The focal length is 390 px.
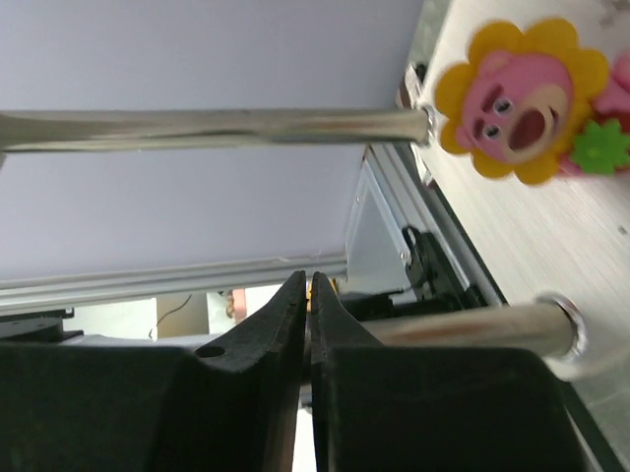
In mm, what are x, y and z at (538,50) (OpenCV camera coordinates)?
(78, -66, 138)

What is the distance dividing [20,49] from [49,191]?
0.186m

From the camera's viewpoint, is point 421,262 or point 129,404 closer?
point 129,404

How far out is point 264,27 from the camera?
0.401 meters

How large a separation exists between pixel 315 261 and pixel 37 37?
0.492 metres

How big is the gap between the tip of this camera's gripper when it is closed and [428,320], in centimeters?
7.3

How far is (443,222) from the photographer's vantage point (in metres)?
0.384

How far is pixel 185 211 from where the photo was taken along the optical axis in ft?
1.879

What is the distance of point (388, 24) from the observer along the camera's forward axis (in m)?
0.421

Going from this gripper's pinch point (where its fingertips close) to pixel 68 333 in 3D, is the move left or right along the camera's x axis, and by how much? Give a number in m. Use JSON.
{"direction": "left", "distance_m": 0.201}

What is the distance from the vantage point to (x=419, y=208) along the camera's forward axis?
42.7 centimetres

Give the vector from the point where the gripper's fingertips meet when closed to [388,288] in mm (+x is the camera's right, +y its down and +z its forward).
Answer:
(96, 57, 381)

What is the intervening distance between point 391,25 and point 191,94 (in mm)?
237

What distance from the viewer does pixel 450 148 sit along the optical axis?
0.157 metres

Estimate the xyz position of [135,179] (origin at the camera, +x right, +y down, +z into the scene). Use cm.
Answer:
(-24.8, -7.2, 51.1)

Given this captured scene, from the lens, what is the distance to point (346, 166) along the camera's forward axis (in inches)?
22.62

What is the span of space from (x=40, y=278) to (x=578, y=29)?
71.5 centimetres

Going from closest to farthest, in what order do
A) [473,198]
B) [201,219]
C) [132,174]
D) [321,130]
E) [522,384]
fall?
[522,384] → [473,198] → [321,130] → [132,174] → [201,219]

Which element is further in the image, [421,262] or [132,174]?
[132,174]

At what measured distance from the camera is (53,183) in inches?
19.28

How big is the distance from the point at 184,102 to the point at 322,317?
1.377 ft

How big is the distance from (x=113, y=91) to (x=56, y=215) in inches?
8.64

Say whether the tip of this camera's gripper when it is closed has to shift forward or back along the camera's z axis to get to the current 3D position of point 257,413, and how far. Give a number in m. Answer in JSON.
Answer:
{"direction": "back", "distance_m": 0.079}

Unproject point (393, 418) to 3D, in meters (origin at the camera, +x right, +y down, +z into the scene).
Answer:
(0.006, 0.014, 0.030)

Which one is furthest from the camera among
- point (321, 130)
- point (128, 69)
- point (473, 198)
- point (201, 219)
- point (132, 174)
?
point (201, 219)

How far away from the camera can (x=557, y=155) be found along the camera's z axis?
0.150 meters

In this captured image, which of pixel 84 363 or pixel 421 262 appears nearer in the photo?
pixel 84 363
